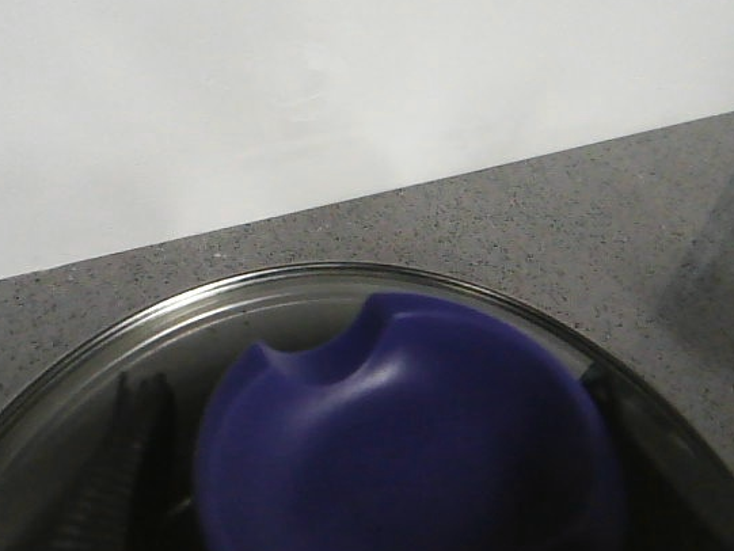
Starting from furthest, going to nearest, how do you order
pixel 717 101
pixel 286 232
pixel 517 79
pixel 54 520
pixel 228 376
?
pixel 717 101 → pixel 517 79 → pixel 286 232 → pixel 228 376 → pixel 54 520

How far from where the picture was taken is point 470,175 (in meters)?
0.477

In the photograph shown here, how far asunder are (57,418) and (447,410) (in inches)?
3.94

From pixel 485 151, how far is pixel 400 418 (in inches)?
15.94

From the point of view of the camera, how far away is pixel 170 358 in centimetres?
17.4

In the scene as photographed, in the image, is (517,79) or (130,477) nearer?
(130,477)

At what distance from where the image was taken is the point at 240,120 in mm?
369

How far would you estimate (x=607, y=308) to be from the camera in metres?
0.401

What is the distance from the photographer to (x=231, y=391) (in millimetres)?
101

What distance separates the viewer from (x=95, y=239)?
37.6 centimetres

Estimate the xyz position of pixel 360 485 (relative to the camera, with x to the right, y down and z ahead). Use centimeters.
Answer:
(-0.1, 3.0, 10.0)

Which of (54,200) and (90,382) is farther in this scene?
(54,200)

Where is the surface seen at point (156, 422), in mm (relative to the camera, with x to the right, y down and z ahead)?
(-31, 21, 100)

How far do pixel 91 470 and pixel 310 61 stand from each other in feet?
1.030

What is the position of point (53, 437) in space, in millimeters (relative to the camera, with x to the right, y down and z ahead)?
(-72, 37, 158)

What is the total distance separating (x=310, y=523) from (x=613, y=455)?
4.4 centimetres

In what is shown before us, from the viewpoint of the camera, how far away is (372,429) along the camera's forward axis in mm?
105

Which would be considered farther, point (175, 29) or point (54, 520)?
point (175, 29)

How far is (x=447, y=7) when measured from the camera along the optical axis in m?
0.385

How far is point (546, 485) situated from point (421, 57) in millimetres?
341

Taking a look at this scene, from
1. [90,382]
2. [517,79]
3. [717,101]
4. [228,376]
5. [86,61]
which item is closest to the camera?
[228,376]

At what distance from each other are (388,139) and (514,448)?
1.132 feet

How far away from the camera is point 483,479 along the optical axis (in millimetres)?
102
